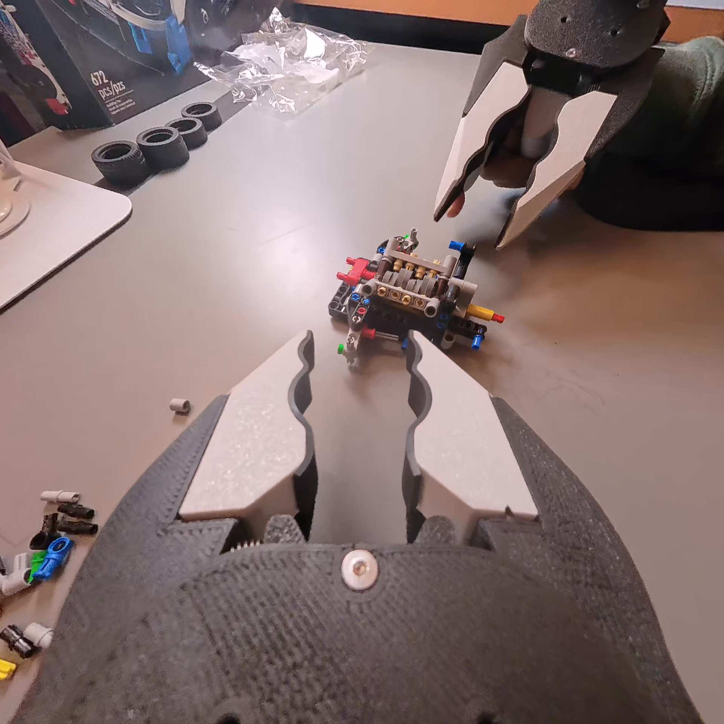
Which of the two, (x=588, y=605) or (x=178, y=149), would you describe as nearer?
(x=588, y=605)

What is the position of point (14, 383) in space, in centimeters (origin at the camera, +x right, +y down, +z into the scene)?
(-22.2, 1.4, 19.3)

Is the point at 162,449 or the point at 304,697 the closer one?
the point at 304,697

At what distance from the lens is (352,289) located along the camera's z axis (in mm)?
216

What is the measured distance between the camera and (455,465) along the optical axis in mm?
72

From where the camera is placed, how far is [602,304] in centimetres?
22.4

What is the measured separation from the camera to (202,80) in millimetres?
439

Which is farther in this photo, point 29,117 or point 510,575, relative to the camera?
point 29,117

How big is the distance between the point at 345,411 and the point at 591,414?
0.147 metres

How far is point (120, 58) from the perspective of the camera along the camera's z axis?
0.353 metres

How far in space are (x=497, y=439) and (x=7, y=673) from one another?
0.209 meters

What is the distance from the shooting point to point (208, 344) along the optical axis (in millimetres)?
209

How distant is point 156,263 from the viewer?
0.250 metres

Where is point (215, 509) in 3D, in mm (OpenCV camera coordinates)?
(-30, 30, 63)

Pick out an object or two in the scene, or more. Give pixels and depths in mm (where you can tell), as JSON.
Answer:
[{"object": "crumpled clear bag", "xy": [285, 63]}, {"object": "grey table", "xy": [234, 255], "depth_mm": 254}, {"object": "lego assembly", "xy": [411, 297], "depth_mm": 176}, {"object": "dark product box", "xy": [98, 59], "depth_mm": 338}]

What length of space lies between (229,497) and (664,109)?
1.242 ft

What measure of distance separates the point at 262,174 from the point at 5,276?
231 millimetres

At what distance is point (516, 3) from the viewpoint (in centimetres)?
43.4
